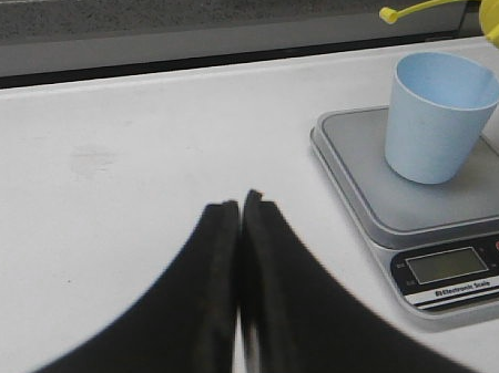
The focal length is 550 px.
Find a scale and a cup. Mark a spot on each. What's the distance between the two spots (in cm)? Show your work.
Scale: at (464, 245), depth ≈ 39.9 cm
Cup: at (446, 95), depth ≈ 42.7 cm
Gap across the image ≈ 10.9 cm
Depth gap = 42.7 - 39.9 = 2.8 cm
Total distance = sqrt(gap across the image^2 + depth gap^2) = sqrt(10.9^2 + 2.8^2) = 11.3 cm
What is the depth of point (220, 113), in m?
0.54
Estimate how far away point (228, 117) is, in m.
0.53
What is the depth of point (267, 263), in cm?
8.6
